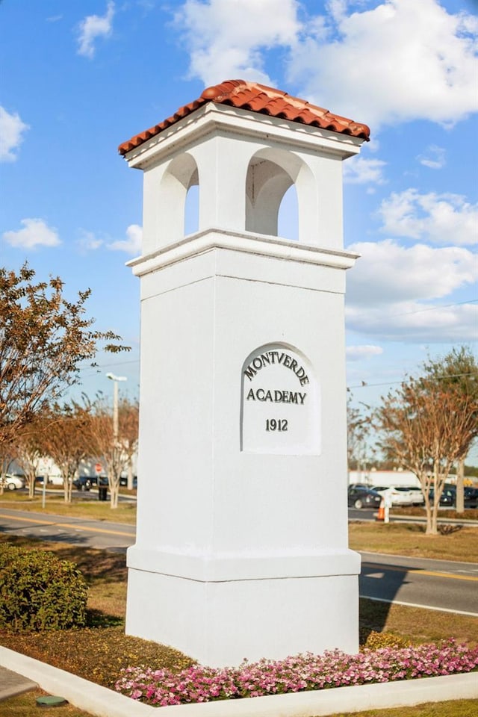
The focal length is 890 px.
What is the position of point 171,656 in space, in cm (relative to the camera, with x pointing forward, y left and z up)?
(823, 63, -276)

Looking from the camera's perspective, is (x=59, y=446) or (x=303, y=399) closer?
(x=303, y=399)

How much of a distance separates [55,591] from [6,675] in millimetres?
1820

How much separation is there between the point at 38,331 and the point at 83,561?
324 inches

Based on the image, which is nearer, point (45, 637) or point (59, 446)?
point (45, 637)

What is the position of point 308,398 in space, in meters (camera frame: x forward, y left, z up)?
(9.12, -0.71, -0.41)

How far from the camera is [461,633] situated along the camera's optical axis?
453 inches

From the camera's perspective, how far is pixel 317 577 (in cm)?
875

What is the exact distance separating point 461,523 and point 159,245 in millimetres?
30674

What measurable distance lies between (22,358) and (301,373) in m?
5.81

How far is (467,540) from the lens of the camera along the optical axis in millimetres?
27078

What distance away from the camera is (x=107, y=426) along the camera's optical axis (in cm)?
4725

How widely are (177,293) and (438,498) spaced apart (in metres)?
21.2

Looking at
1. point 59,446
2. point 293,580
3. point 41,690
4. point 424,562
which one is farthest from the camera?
point 59,446

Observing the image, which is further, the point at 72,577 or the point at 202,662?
the point at 72,577

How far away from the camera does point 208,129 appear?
8.77 m

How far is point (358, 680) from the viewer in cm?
765

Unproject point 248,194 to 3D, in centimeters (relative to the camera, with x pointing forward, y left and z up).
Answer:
(1083, -11, 200)

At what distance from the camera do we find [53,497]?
2199 inches

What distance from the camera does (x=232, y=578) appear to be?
26.8 ft

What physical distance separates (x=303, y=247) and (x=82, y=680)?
4624 millimetres

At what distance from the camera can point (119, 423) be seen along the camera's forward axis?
2048 inches

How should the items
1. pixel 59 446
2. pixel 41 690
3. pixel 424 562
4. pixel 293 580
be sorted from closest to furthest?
pixel 41 690, pixel 293 580, pixel 424 562, pixel 59 446
